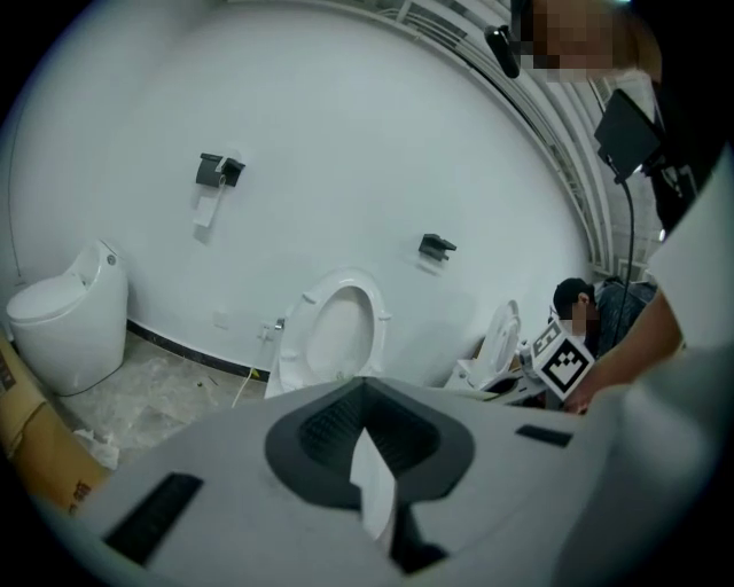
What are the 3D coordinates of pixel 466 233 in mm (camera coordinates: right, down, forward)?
(631, -378, 972)

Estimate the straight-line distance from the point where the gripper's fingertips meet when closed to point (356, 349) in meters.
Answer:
0.508

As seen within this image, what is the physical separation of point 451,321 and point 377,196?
0.918 m

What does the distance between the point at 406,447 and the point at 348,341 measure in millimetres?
546

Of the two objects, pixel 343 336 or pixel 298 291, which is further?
pixel 298 291

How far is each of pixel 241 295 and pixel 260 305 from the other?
0.365 ft

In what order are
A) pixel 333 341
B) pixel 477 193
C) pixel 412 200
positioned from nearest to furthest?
pixel 333 341 < pixel 412 200 < pixel 477 193

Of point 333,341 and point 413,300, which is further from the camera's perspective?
point 413,300

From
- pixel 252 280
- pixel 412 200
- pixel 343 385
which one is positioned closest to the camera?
pixel 343 385

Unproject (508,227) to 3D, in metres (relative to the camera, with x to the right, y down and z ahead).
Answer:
(1.093, -0.504, 1.061)

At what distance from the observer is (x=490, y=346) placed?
812 millimetres

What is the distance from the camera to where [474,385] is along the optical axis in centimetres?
81.1

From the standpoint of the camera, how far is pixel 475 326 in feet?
3.932

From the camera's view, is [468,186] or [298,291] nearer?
[298,291]

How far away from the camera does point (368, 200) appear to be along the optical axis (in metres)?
0.785

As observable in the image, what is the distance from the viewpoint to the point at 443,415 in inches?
2.43

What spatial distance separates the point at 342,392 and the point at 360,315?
511mm

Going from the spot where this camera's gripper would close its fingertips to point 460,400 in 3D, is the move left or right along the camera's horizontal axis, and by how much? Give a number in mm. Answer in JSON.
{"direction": "right", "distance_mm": 40}

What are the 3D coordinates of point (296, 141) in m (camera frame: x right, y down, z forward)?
(-0.325, -0.711, 0.624)

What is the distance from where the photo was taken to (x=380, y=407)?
0.283 feet

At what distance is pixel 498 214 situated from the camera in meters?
1.007

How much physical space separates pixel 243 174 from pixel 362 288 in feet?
2.519

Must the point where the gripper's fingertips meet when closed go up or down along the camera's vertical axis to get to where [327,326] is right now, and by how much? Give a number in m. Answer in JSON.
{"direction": "down", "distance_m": 0.058}

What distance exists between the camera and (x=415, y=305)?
39.69 inches

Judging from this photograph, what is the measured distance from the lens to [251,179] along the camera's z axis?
624 mm

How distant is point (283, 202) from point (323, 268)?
1.198ft

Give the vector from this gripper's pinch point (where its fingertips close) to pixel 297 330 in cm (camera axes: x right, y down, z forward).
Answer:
(-21.0, 5.8, 37.6)
